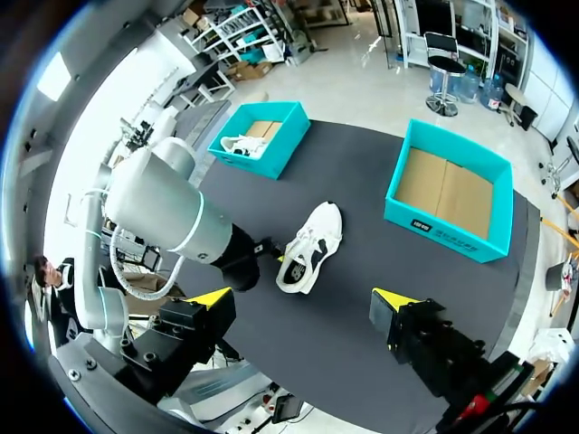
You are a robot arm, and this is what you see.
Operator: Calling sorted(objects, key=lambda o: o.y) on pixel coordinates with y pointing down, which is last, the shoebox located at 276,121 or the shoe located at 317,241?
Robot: The shoe.
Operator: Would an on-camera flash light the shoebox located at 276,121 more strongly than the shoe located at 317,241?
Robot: No.
